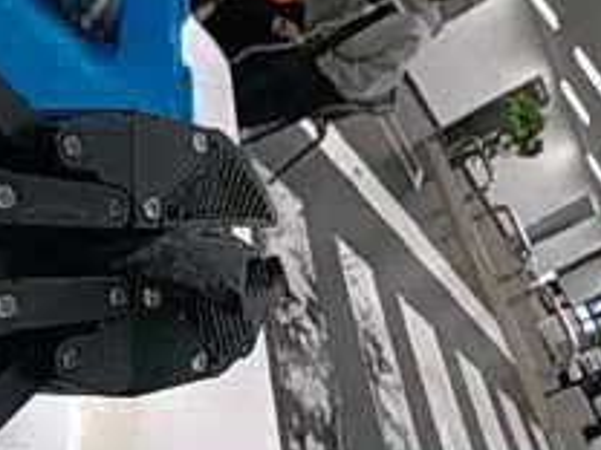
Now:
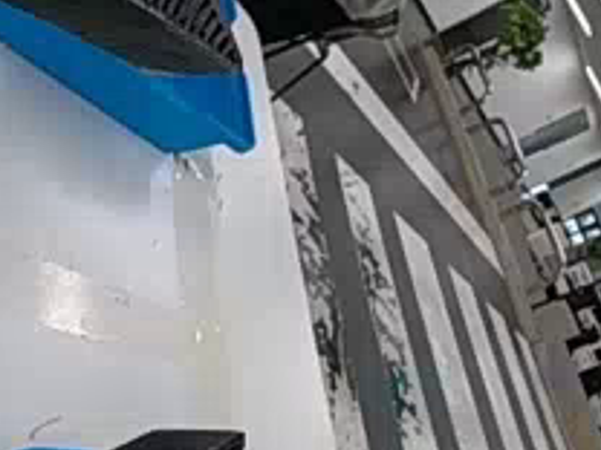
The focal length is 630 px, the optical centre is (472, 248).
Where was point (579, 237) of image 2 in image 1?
[590, 324]
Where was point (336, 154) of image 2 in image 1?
[336, 236]
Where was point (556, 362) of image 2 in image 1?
[573, 448]
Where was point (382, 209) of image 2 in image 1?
[386, 292]
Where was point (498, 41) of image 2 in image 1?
[499, 132]
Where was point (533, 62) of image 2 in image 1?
[534, 150]
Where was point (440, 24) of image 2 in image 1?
[443, 120]
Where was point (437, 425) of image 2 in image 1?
out of view
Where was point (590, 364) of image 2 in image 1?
out of view
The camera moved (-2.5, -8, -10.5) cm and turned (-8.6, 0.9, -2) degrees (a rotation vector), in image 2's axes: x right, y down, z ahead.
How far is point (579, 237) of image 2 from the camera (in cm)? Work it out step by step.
Same point in image 1: (590, 324)
Lens distortion: small
With the camera's turn undone = (590, 324) rotated by (8.6, -0.9, 2) degrees = (578, 233)
Shift in y = 233 - 237 = -4 px, too small to triangulate
Depth by eye ≈ 812.4 cm
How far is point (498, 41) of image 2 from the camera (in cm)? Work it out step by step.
Same point in image 1: (499, 132)
Lens distortion: small
With the camera's turn undone = (499, 132) rotated by (8.6, -0.9, 2) degrees = (496, 32)
Shift in y = 32 - 41 = -9 px, too small to triangulate
Depth by eye ≈ 785.9 cm
